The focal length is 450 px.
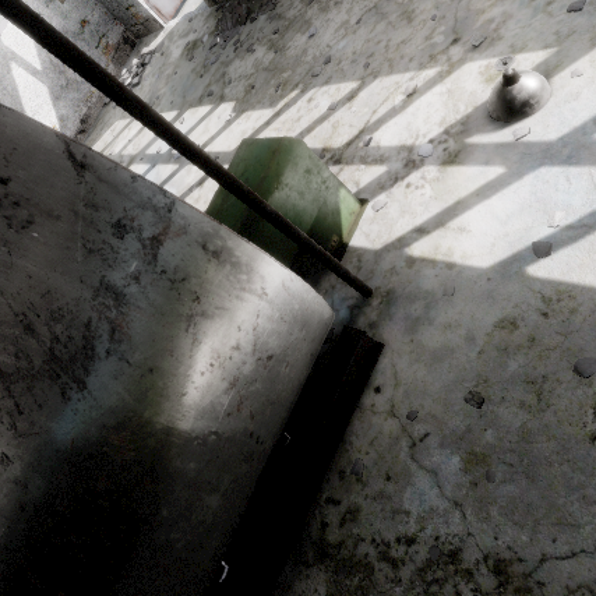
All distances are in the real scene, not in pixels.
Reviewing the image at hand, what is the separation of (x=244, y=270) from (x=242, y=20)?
912 cm

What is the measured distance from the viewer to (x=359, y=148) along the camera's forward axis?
5.84m

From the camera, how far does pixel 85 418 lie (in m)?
2.36

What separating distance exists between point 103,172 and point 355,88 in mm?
4970

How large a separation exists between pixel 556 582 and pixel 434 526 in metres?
0.90

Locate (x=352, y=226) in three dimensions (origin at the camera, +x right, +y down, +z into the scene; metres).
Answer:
(0.66, -0.81, 5.30)

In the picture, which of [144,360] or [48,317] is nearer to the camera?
[48,317]

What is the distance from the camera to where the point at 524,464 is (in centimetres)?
304

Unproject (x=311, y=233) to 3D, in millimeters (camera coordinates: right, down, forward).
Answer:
(173, -670, 4942)

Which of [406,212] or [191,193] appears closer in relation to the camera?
[406,212]

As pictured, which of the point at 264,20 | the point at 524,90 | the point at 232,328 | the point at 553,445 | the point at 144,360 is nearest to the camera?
the point at 144,360

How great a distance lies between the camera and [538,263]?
3.64m

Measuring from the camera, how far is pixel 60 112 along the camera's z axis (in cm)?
1401

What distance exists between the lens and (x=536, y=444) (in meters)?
3.04

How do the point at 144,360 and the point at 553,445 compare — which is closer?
the point at 144,360

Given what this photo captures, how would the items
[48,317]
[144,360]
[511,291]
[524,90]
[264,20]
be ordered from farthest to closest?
[264,20] → [524,90] → [511,291] → [144,360] → [48,317]

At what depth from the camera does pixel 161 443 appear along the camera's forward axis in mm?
2564

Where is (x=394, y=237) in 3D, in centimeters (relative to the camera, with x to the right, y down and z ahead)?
(105, -63, 482)

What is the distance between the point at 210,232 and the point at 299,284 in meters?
0.72

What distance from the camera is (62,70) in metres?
13.9

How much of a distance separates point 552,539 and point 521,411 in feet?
2.98

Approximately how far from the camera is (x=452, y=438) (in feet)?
11.4

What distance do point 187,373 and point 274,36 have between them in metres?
8.09
